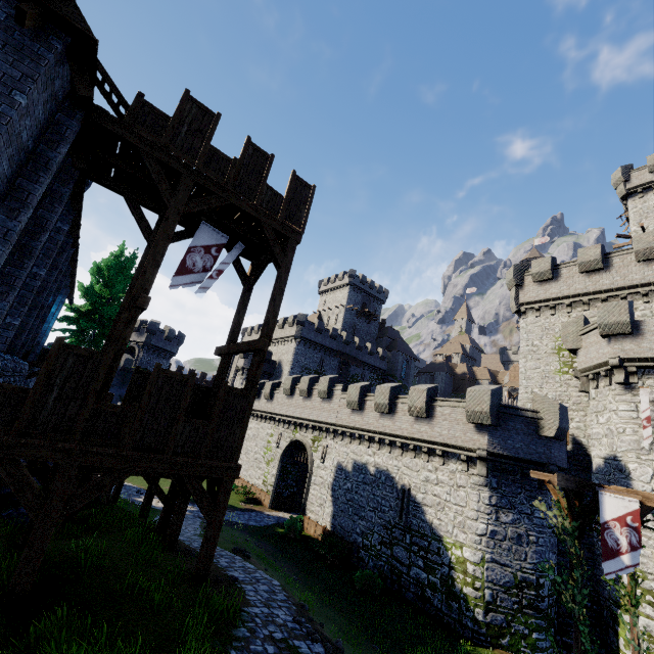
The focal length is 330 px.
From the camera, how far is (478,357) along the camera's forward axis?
77.1 meters

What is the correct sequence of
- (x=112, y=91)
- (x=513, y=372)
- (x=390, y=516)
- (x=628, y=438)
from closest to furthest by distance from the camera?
1. (x=112, y=91)
2. (x=628, y=438)
3. (x=390, y=516)
4. (x=513, y=372)

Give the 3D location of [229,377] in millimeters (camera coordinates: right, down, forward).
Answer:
(-16078, 8334, 53875)

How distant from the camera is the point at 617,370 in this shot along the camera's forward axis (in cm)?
1745

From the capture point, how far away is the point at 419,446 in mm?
20266

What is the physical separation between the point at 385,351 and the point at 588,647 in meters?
51.6

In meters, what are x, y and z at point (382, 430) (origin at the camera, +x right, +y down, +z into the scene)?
(3.86, 7.19, 22.66)

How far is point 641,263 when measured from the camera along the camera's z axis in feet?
68.8

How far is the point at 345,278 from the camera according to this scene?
217 ft

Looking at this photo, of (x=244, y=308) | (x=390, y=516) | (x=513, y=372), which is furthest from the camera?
(x=513, y=372)

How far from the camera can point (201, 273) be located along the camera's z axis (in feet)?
40.3

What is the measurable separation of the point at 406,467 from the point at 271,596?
13.4 m

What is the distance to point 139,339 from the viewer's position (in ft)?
154

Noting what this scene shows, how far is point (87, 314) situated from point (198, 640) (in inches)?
1100

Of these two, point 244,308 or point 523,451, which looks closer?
point 244,308

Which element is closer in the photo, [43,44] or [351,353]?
[43,44]

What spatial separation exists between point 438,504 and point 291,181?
18335 mm

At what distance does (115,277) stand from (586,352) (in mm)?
34680

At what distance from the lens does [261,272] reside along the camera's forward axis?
43.5 ft

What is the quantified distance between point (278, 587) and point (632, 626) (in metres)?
13.3

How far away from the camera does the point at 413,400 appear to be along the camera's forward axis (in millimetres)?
21000

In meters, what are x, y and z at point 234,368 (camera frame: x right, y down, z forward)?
(-15.15, 6.78, 53.56)

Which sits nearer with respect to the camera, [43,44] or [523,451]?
[43,44]
